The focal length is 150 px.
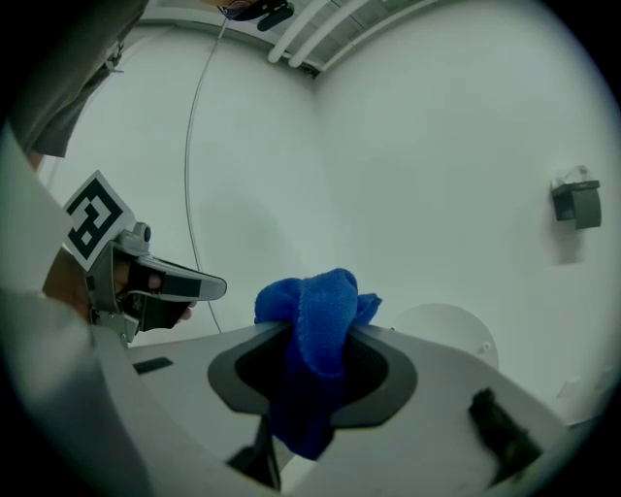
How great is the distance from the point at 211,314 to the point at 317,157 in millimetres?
1033

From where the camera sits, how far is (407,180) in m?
0.546

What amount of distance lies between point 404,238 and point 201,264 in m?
0.805

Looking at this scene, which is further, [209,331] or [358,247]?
[358,247]

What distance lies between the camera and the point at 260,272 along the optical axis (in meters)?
0.591

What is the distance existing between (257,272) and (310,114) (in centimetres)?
117.9

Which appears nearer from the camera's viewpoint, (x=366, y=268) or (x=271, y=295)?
(x=271, y=295)

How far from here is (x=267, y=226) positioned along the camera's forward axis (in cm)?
62.1

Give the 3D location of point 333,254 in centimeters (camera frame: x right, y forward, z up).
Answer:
(12.5, 88.0, -4.2)

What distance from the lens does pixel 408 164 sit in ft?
1.736

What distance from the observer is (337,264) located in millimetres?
876

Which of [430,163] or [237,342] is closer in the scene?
[237,342]

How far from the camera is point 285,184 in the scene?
70.0cm

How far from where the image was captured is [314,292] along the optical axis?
0.091 meters

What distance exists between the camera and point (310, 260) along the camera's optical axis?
2.516 ft

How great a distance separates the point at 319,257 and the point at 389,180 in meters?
0.534

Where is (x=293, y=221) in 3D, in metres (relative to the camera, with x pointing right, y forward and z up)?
(-0.094, 0.712, 0.129)

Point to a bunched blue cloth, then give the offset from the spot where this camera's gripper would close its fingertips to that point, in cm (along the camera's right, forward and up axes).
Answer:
[315, 321], offset (0.9, -2.6, 0.9)
